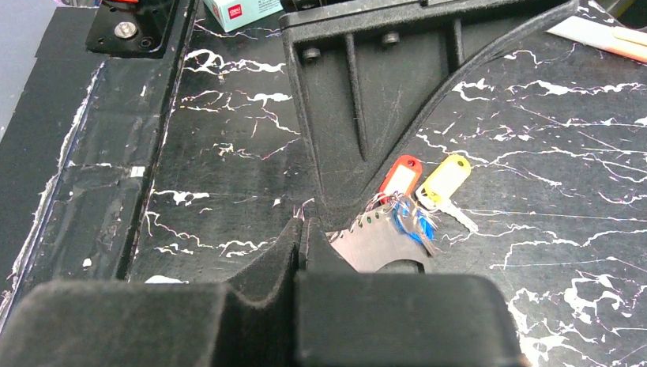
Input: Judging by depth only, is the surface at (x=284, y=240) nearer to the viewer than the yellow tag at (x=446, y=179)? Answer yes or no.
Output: yes
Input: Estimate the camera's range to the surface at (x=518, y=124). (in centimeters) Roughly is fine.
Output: about 30 centimeters
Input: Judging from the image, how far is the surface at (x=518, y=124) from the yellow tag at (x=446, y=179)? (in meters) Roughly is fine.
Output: about 0.09 meters
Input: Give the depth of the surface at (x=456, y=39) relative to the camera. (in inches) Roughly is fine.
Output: about 5 inches
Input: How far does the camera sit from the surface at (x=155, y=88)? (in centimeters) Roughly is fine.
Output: about 30 centimeters
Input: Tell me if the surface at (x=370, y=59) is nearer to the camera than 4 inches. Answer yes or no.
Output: no
